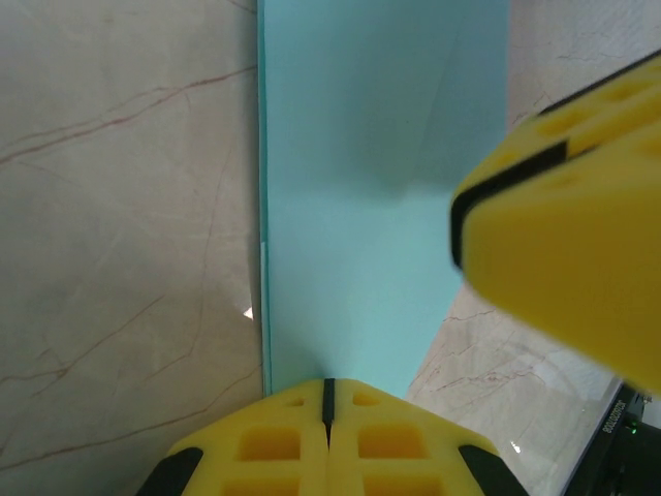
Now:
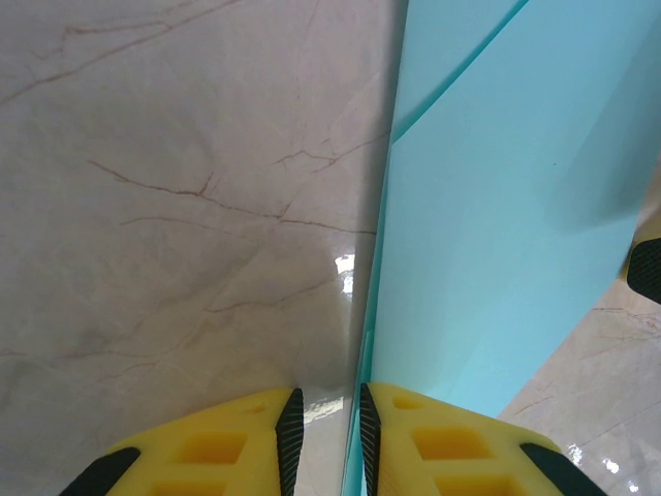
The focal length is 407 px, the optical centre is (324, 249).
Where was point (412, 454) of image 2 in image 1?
on the gripper
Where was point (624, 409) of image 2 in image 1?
hidden
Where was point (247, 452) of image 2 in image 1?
on the gripper
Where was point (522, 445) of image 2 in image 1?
on the gripper
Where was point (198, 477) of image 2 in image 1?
on the gripper
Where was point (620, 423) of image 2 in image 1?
hidden
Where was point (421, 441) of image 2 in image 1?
on the gripper
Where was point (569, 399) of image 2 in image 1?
hidden
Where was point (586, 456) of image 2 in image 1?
out of view
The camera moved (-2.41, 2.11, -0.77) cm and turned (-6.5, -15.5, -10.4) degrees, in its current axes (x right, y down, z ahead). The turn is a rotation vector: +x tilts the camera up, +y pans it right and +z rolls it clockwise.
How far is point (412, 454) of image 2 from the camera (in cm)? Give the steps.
In image 1: it moves with the camera, so can't triangulate
Depth by eye: about 6.1 cm
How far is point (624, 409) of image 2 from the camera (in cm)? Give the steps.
In image 1: hidden, so can't triangulate
Depth by eye: about 16.9 cm
